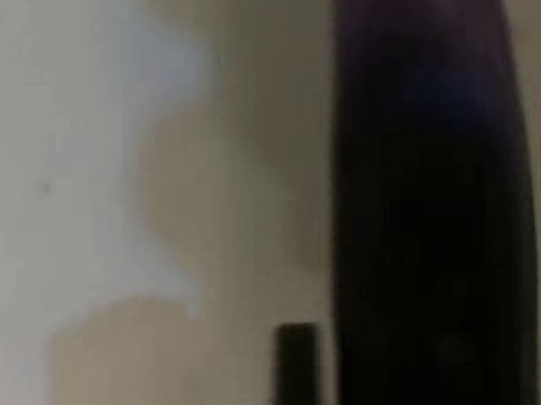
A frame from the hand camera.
How far does the camera sit from pixel (122, 32)? Use a full sentence. Pixel (122, 32) lies at roughly 236 millimetres from the camera.
Please tell me the depth of pixel (535, 81) as seen from the camera. Use a full sentence. Relative to the camera, pixel (535, 81) sits at a depth of 222 millimetres.
Could you check if pixel (267, 277) is closer to the camera than 480 millimetres? Yes or no? yes
